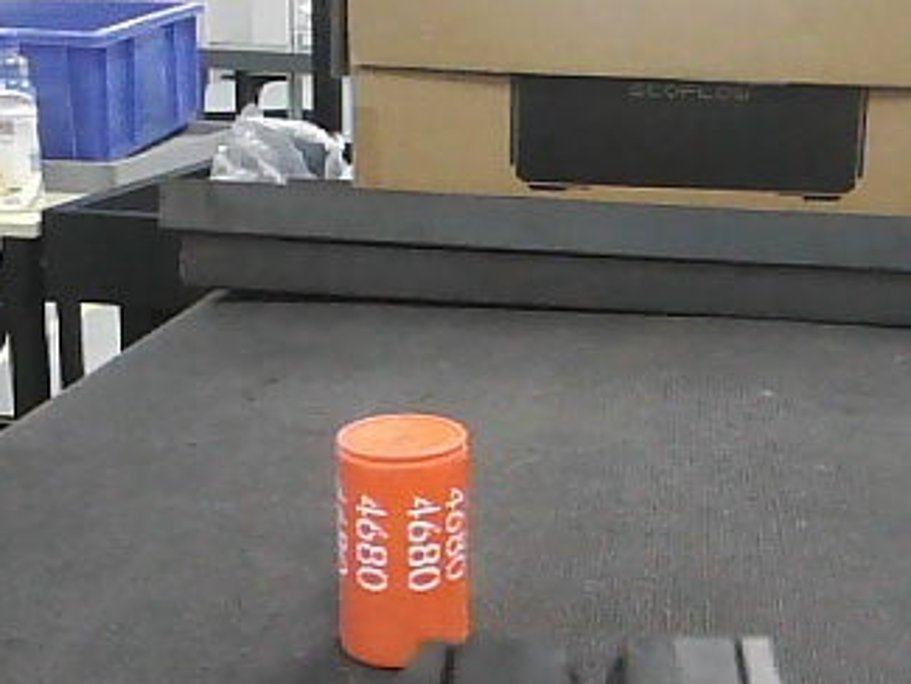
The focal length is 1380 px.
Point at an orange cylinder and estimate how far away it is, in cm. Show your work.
Position in the image: (405, 466)
Opposite edges: (337, 539), (469, 539)
Span in the image = 469 − 337 = 132 px
Physical span ≈ 4.5 cm
Distance from the camera = focal length × physical span ÷ span in the image = 1380 × 4.5 ÷ 132 = 47.0 cm
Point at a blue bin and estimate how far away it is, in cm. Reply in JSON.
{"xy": [116, 63], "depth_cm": 173.1}
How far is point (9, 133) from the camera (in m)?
1.592
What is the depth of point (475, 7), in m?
0.938
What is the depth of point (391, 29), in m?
0.950
